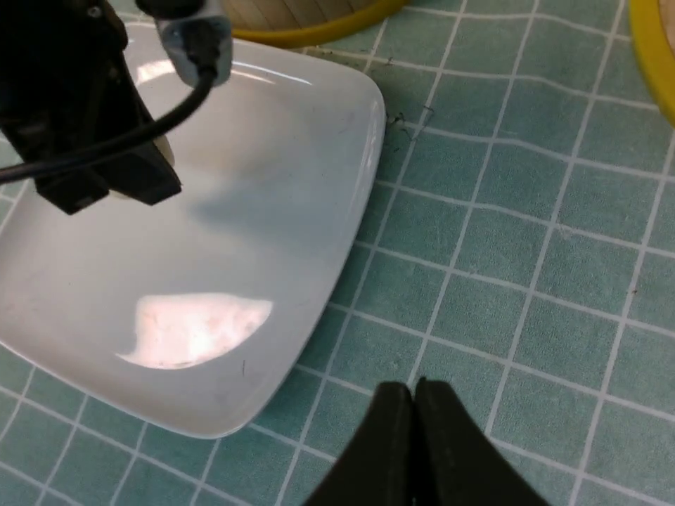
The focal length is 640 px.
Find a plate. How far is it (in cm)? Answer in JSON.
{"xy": [243, 211], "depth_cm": 39.7}
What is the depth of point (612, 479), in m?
0.30
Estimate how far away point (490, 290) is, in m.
0.34
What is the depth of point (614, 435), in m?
0.31
